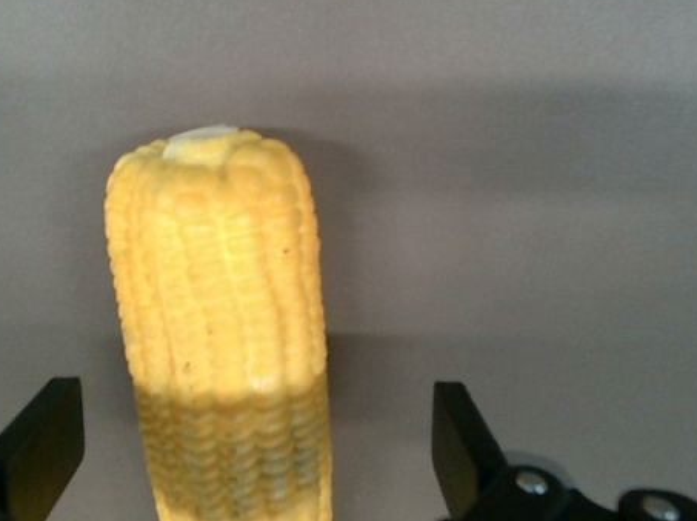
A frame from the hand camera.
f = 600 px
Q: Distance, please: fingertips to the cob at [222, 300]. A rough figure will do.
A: 2 in
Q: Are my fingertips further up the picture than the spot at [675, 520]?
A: yes
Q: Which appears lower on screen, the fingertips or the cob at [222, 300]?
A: the fingertips
